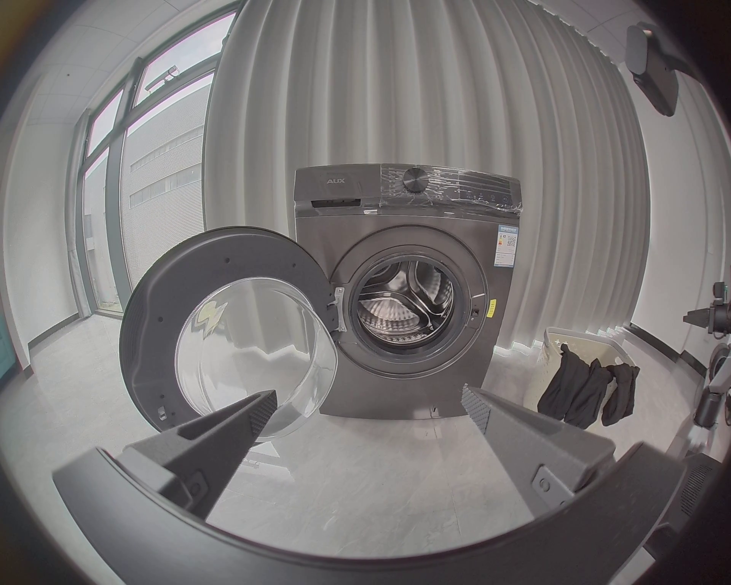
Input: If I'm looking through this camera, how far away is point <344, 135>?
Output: around 73.0 centimetres
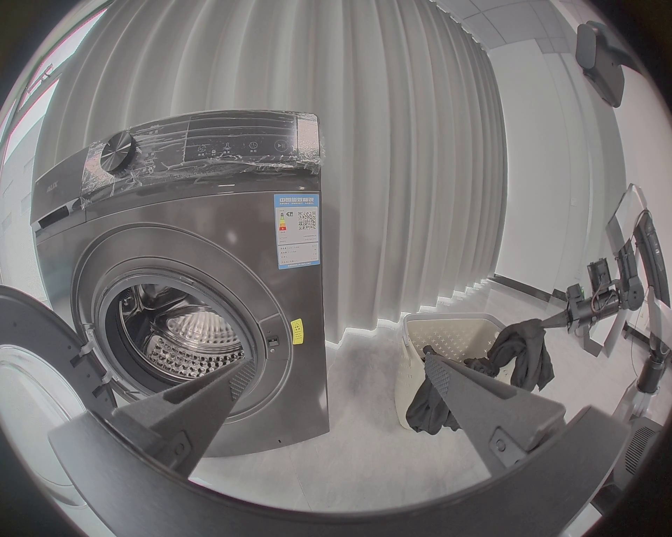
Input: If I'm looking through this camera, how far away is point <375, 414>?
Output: around 54.9 centimetres
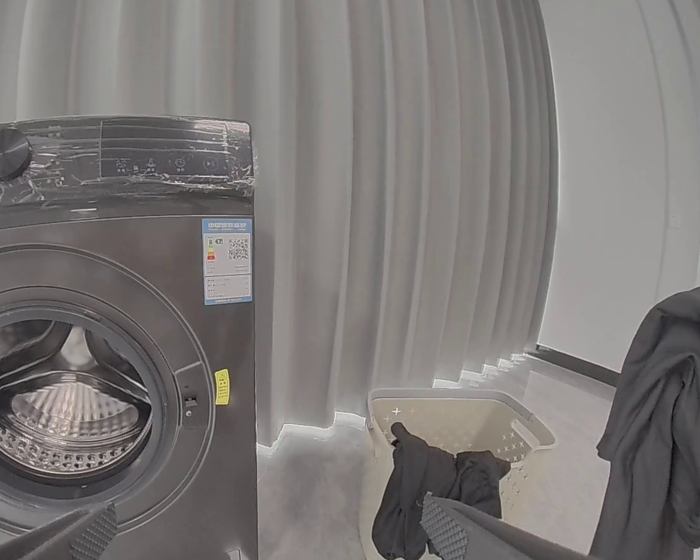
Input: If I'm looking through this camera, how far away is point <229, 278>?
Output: around 39.9 centimetres
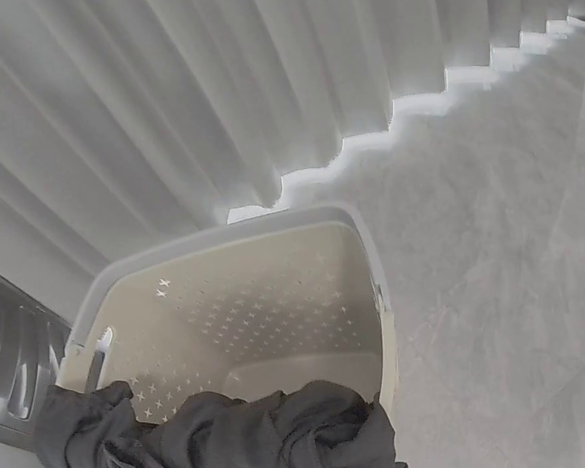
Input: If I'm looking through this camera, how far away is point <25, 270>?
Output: around 66.4 centimetres
